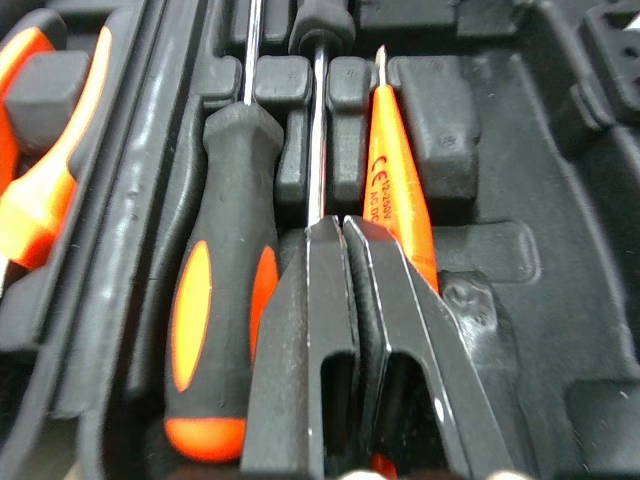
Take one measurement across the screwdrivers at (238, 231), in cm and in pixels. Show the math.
Real span ~ 2.1 cm
Edges: (195, 224), (276, 238)
Span in pixels = sqrt((276 - 195)**2 + (238 - 224)**2) = 82 px
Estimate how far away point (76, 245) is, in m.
0.095
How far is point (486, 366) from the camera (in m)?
0.095
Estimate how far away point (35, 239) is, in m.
0.102
